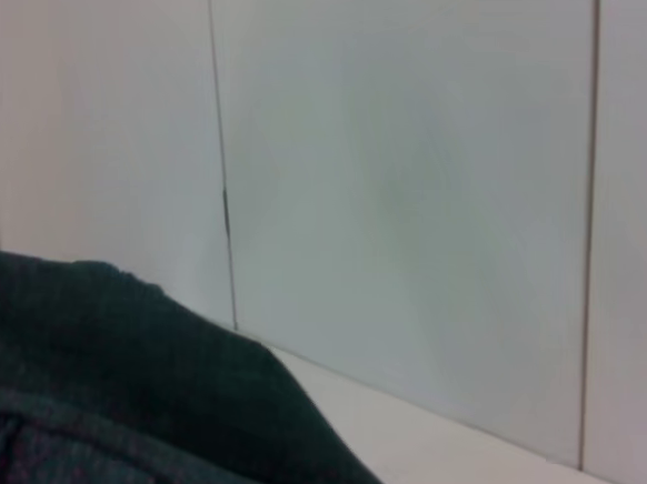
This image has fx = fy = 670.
Query: Need to know if pixel <367, 78> is further from the camera than pixel <345, 346>. Return JSON.
Result: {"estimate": false}
Query: quick q: pixel <643, 250> farther from cam than pixel <296, 323>? Return JSON.
Result: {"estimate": false}
Query: How far away does pixel <295, 10> sit from the point where this was shot? Give it in cm. Return JSON.
Result: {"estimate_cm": 52.1}
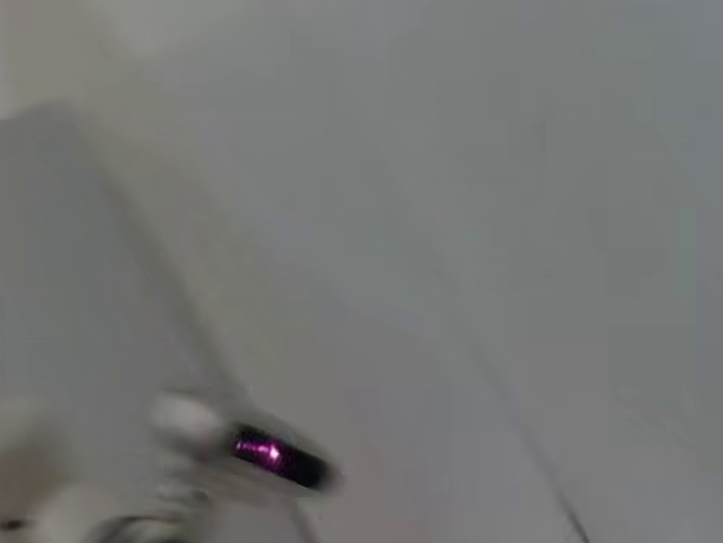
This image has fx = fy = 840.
Query: Need to know if pixel <543, 125> is further from the camera than pixel <71, 159>. Return JSON.
Result: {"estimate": false}
Query: quick q: pixel <294, 125> farther from cam than pixel <528, 349>? Return JSON.
Result: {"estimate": true}
Query: How far away does pixel <654, 239> sit from the point where this was shot? Give it in cm. Return JSON.
Result: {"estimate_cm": 48.2}
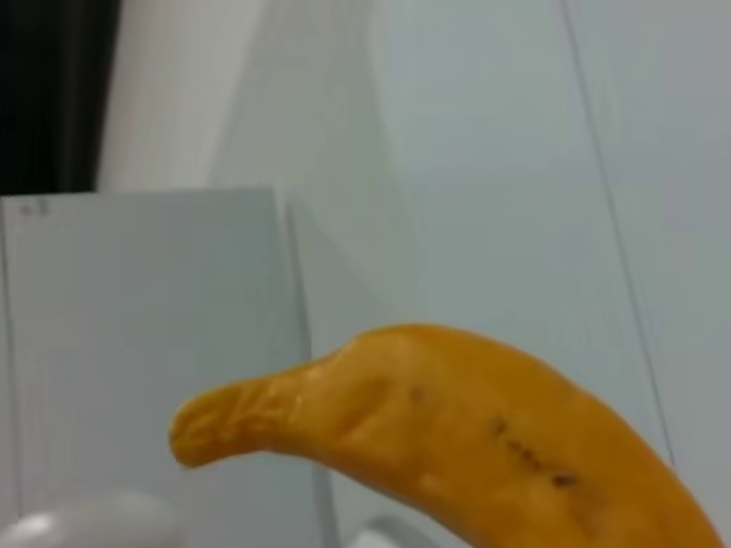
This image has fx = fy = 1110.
Query: Need to know if pixel <576, 255> is further from the camera than pixel <28, 492>. Return JSON.
Result: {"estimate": false}
Query: quick q: pixel <501, 246> farther from cam than pixel <105, 464>? Return JSON.
Result: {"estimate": false}
Query: How far away does pixel <250, 305> sit from the point where this was shot? Give it in cm. Return JSON.
Result: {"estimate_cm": 135.6}
